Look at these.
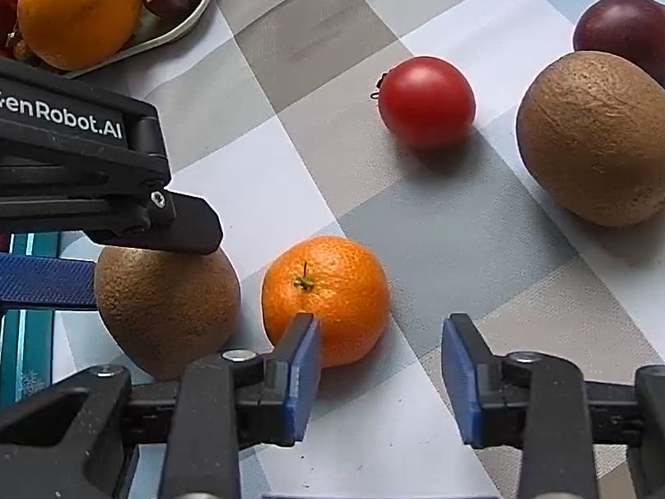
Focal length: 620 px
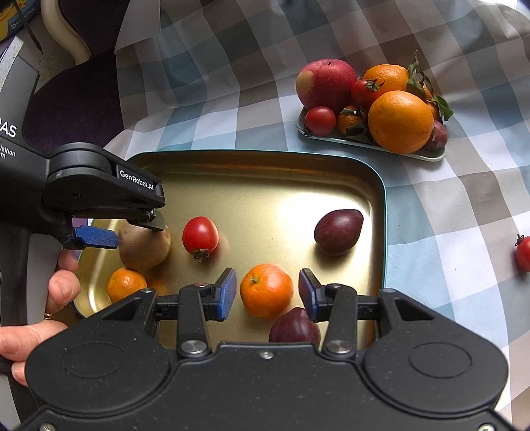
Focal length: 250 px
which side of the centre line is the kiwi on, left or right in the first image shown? right
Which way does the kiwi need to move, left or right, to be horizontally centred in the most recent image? right
